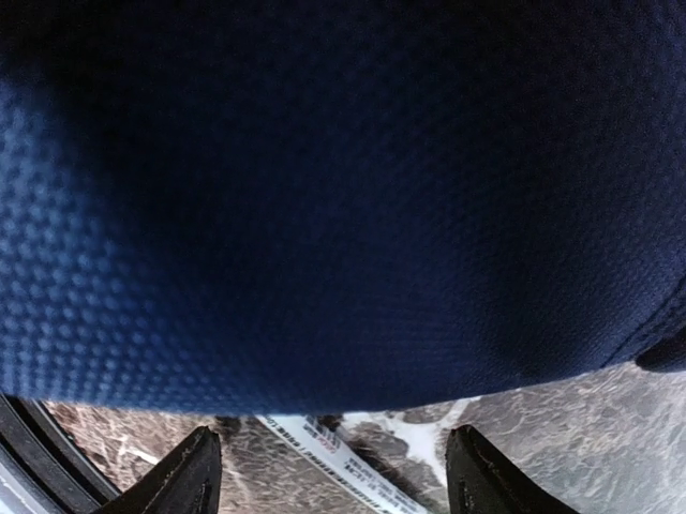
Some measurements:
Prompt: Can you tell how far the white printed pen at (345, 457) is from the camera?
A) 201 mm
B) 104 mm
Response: B) 104 mm

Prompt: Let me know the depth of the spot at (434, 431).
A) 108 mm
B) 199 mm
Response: A) 108 mm

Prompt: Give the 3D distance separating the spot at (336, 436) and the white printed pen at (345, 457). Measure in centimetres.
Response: 0.9 cm

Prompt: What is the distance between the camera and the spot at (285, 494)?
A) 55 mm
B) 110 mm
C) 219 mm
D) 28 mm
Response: B) 110 mm

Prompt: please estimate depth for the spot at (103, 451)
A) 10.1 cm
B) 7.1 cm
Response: A) 10.1 cm

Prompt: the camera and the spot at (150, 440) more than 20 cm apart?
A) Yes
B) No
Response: B) No

